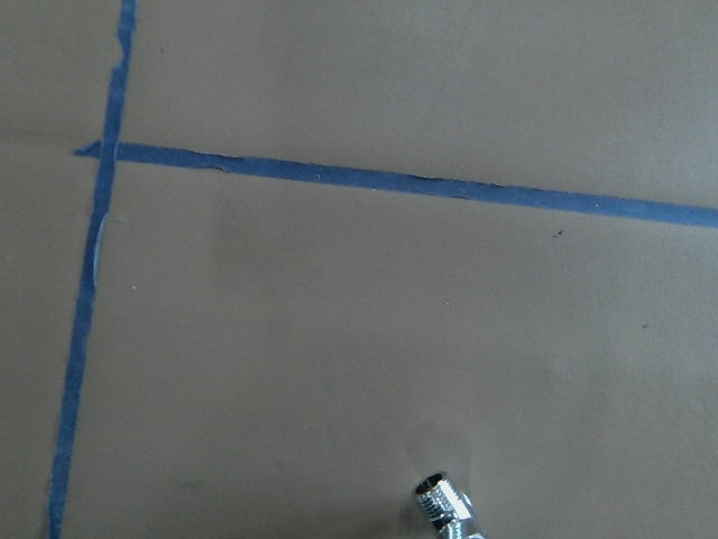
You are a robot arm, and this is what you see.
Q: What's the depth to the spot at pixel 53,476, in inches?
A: 10.8 in.
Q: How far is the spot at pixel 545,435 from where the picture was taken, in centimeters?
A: 26.6 cm.
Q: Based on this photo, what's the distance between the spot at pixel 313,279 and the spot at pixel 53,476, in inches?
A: 6.8 in.
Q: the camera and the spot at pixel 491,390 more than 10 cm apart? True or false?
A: True.
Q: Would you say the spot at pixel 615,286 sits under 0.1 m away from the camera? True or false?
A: False.
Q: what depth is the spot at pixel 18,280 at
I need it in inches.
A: 10.9 in.
